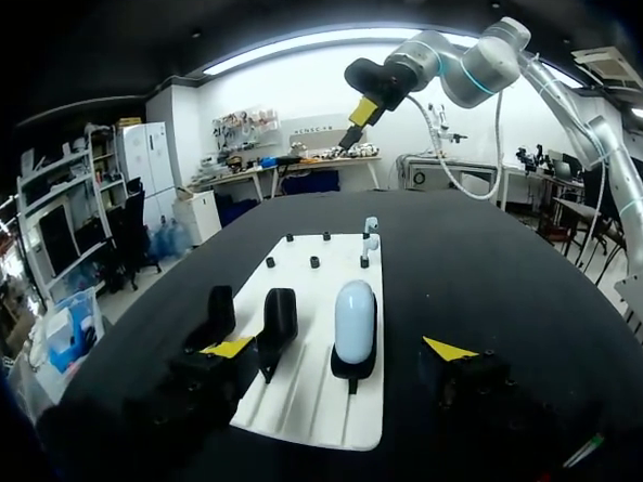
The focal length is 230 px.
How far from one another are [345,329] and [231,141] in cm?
376.6

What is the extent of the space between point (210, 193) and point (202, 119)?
170.9 cm

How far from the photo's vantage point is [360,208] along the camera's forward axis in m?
0.530

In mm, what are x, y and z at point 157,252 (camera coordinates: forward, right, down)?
(2397, -2118, 111)

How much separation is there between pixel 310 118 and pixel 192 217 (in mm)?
2000

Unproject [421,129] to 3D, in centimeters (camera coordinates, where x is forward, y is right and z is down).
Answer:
(255.4, 127.1, -150.1)

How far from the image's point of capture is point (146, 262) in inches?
86.77

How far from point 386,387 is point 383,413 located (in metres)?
0.022

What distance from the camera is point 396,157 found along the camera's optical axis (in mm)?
2794

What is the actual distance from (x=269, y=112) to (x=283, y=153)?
684 millimetres

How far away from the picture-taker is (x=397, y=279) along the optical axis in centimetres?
25.0

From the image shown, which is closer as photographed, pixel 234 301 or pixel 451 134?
pixel 234 301

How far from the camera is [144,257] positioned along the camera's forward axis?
2.205 metres

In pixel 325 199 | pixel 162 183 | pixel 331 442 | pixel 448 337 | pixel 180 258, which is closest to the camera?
pixel 331 442

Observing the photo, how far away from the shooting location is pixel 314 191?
288.6cm

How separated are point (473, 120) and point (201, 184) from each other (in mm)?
3918

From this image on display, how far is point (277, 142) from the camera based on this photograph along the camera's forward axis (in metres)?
3.071

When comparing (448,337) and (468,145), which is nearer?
(448,337)

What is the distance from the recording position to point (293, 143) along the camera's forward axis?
301.1 centimetres

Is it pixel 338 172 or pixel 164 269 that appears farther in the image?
pixel 338 172

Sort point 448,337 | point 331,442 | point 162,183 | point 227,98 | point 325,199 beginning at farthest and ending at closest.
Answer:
point 227,98, point 162,183, point 325,199, point 448,337, point 331,442

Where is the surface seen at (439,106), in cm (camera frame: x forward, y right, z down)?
(215.6, 137.6, -167.1)

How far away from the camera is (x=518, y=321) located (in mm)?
149
